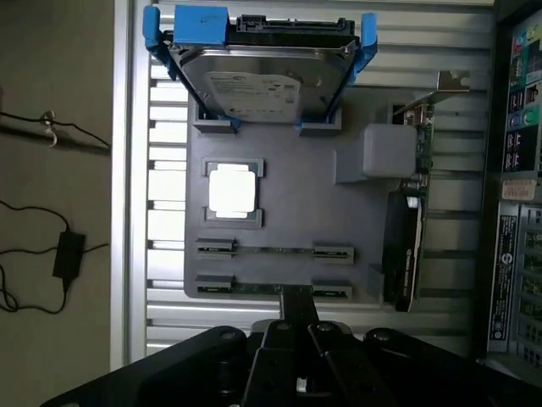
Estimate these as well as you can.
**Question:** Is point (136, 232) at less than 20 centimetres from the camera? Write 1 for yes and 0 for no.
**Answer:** 0

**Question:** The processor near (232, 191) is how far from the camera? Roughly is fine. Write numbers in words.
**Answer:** Thirty-one centimetres.

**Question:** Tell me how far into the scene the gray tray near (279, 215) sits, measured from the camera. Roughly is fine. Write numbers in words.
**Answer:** Thirty-two centimetres.

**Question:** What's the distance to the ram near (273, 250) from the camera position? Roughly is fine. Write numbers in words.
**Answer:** Thirty-two centimetres.

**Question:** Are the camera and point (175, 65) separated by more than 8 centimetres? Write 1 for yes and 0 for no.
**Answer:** 1

